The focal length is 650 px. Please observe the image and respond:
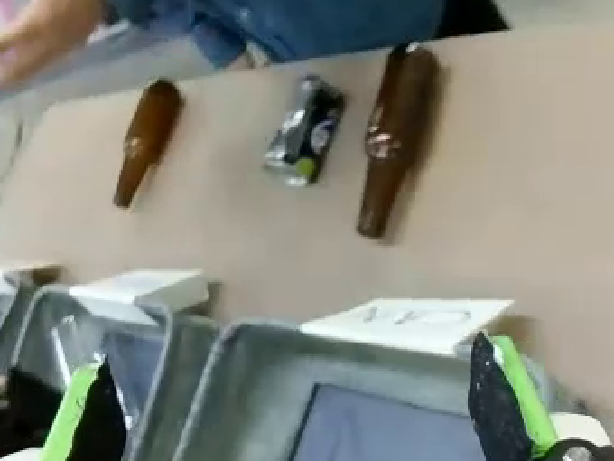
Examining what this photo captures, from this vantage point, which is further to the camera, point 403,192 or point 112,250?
point 112,250

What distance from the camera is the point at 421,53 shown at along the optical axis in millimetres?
626

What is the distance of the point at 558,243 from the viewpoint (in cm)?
50.0

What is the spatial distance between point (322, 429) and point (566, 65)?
392 millimetres

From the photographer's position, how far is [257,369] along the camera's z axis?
1.860 ft

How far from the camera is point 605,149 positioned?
507 mm

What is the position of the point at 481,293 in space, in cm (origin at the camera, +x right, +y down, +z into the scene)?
(14.2, 5.2, 52.5)

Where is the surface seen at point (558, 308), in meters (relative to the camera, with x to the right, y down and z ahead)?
(0.193, 0.060, 0.478)

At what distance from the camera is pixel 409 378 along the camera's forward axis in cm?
51.6

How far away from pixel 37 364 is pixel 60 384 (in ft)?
0.13

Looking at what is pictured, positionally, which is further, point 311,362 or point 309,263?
point 309,263

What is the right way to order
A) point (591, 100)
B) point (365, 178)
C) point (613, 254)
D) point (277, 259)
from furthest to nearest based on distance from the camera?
point (277, 259) > point (365, 178) > point (591, 100) > point (613, 254)

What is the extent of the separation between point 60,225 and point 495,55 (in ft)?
2.35

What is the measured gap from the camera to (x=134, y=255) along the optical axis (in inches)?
33.12

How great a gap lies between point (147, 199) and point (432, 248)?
17.83 inches

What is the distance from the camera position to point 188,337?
0.60 metres

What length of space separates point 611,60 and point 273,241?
384 mm

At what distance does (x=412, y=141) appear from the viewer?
607 mm

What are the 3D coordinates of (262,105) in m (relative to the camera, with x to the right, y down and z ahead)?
(-0.054, -0.155, 0.810)

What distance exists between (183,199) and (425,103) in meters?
0.35

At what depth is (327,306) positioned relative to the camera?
0.62 m

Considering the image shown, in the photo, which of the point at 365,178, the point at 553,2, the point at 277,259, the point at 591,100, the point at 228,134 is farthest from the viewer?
the point at 553,2
